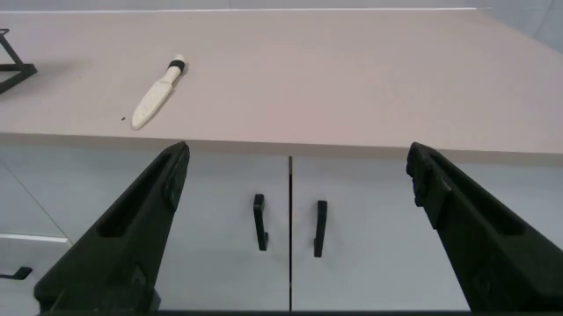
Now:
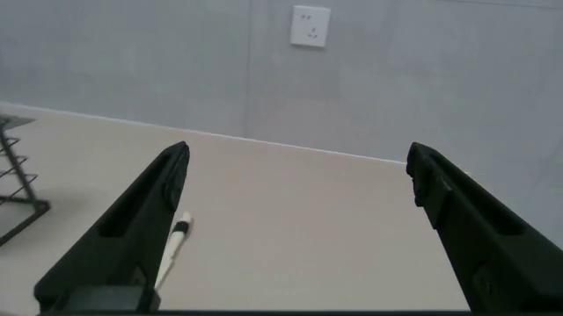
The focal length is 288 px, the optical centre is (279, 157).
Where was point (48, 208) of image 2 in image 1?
[34, 71]
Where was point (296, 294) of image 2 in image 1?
[304, 94]
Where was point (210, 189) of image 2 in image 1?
[202, 42]
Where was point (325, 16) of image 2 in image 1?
out of view
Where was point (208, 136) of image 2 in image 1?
[192, 12]
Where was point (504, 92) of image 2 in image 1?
out of view
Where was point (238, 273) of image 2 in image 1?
[243, 88]
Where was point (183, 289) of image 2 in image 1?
[188, 102]
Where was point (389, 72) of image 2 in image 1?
out of view
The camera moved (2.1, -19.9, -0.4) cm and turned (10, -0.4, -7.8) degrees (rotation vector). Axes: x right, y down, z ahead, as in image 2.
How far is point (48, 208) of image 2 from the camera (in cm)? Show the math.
In image 1: (34, 71)
Lens distortion: small
Without the rotation = (34, 71) rotated by (-10, 0.4, 7.8) degrees = (58, 93)
Disparity in y = 93 - 208 = -115 px
Pixels from centre = 93 - 157 = -64 px
Depth = (focal length × move down - pixels from centre × move ahead) / disparity = (288 × (-19.9) - (-64) × (-0.4)) / (-115) = (-5731.2 - 25.6) / (-115) = -5756.8 / (-115) = 50.1 cm
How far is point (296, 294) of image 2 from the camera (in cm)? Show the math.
In image 1: (304, 94)
Lens distortion: small
Without the rotation = (304, 94) rotated by (-10, 0.4, 7.8) degrees = (310, 149)
Disparity in y = 149 - 294 = -145 px
Pixels from centre = 149 - 157 = -8 px
Depth = (focal length × move down - pixels from centre × move ahead) / disparity = (288 × (-19.9) - (-8) × (-0.4)) / (-145) = (-5731.2 - 3.2) / (-145) = -5734.4 / (-145) = 39.5 cm
